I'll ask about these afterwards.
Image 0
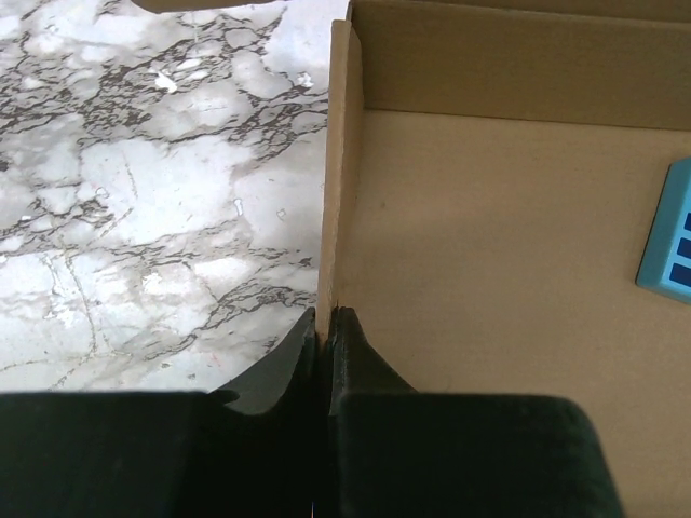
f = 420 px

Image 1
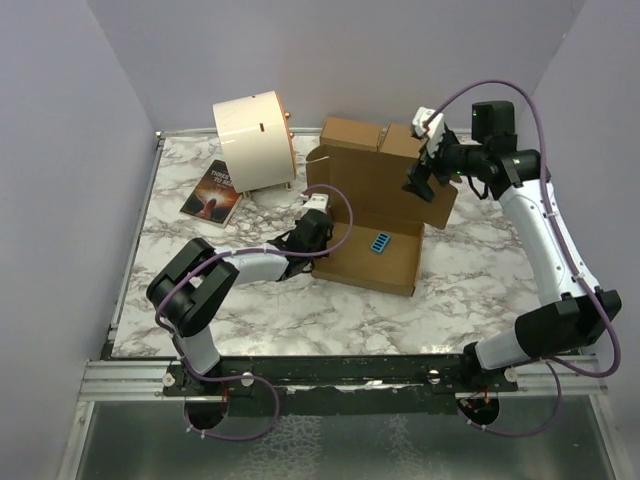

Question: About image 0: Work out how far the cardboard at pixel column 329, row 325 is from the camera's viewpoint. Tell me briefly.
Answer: 118 millimeters, roughly.

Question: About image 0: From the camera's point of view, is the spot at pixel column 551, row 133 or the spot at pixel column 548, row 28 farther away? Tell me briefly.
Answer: Probably the spot at pixel column 551, row 133.

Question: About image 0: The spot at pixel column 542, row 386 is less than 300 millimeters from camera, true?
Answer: yes

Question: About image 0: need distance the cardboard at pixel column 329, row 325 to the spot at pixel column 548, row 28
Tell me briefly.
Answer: Close to 111 millimeters.

